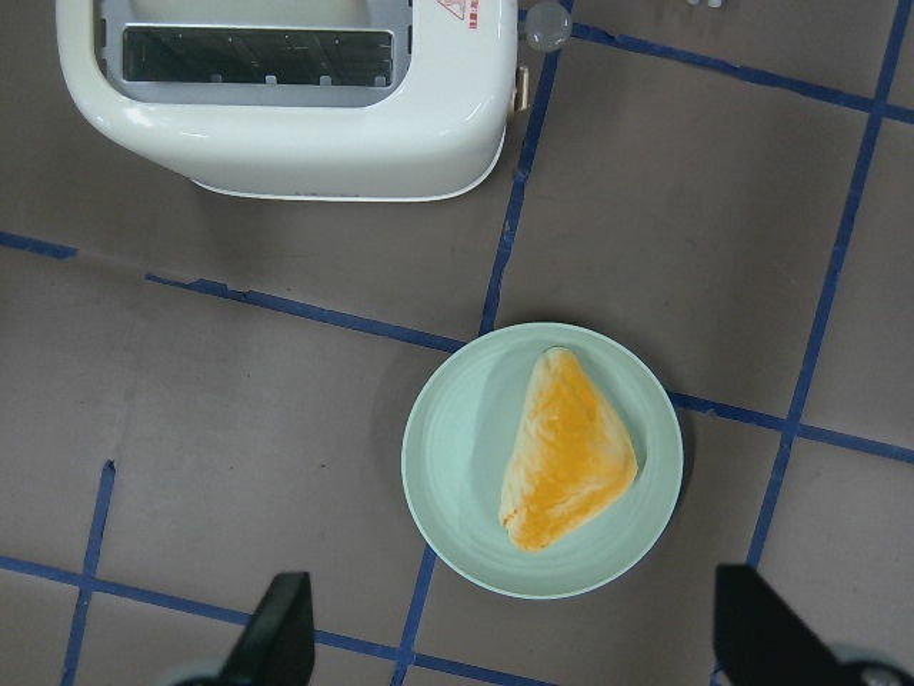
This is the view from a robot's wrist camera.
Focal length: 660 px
Q: Along the approach direction, how far is the green plate seen at column 457, row 488 past the fingertips? Answer in cm. Round it. Answer in JSON.
A: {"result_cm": 32}
Q: Left of the end effector or right of it, where's the green plate seen at column 457, row 488? Answer in JSON.
A: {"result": "left"}
